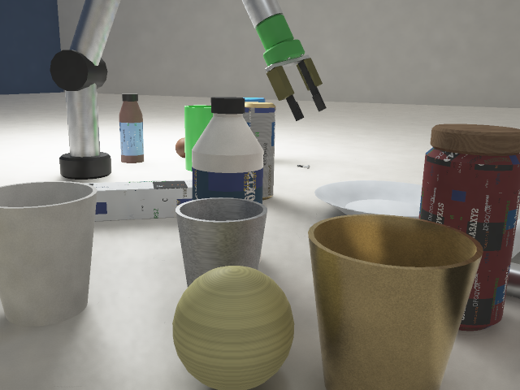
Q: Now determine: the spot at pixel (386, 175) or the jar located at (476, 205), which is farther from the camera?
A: The more distant is the spot at pixel (386, 175).
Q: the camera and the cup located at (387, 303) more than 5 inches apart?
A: yes
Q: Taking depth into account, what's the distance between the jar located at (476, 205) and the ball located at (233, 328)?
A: About 7.1 inches.
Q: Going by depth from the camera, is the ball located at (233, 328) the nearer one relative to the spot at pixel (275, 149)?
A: yes
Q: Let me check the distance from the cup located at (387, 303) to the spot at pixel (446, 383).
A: It comes to 3.8 inches.
